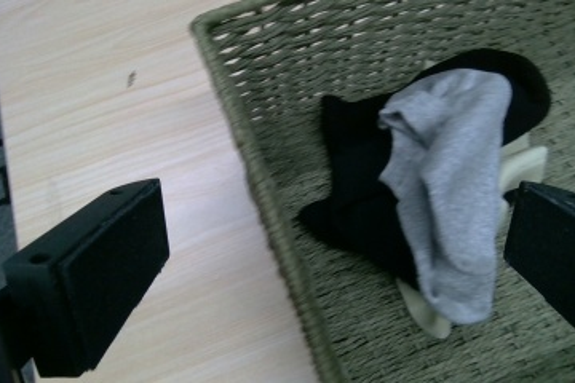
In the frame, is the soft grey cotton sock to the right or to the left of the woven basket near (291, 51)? right
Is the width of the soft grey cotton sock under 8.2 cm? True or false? true
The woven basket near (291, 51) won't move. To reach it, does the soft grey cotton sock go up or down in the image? up
